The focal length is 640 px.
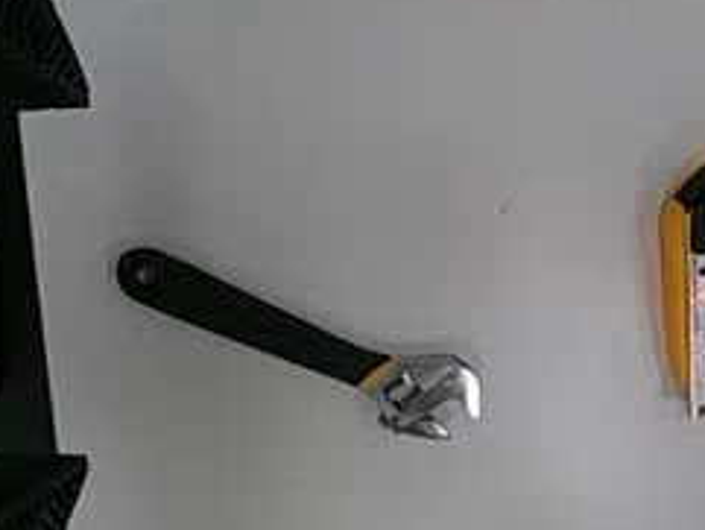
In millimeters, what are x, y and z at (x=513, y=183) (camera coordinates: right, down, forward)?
(74, -38, 301)

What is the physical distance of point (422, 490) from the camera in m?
0.355

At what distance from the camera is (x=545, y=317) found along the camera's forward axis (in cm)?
33.2

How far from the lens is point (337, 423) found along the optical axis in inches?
12.84

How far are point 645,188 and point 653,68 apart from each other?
0.057 metres

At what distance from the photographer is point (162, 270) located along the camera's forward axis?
0.272 m

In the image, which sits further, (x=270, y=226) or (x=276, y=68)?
(x=270, y=226)

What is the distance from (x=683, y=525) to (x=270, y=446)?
0.280 metres

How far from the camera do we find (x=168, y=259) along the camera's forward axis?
271mm

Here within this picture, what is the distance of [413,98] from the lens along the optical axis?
277 mm

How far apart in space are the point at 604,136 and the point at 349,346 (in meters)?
0.155

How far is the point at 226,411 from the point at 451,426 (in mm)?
121

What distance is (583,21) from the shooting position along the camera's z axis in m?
0.282

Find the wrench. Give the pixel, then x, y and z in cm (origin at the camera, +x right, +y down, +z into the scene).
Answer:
[255, 326], at (-4.5, 2.8, 28.8)

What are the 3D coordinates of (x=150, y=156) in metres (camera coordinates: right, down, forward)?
(-0.084, -0.045, 0.260)

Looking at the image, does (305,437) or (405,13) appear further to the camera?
(305,437)

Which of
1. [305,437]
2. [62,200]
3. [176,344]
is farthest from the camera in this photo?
[305,437]

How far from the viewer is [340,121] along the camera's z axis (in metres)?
0.273
